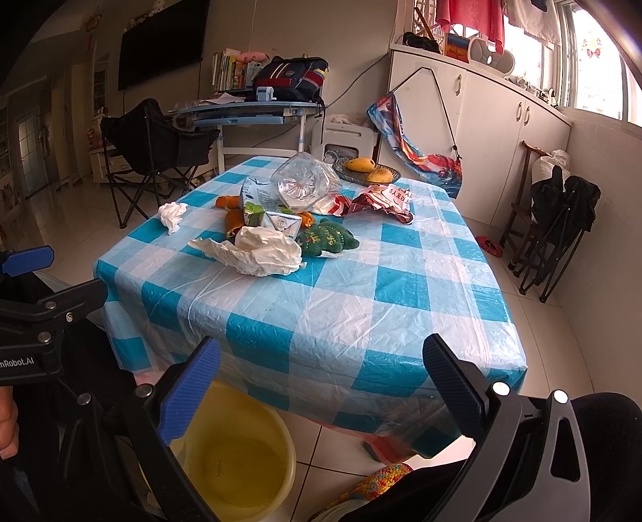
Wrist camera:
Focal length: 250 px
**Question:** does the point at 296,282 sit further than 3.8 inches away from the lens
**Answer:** yes

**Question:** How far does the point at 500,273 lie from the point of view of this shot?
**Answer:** 40.8 inches

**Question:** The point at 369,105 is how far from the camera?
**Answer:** 48.5 inches

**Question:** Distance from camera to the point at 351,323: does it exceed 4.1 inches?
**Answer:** yes

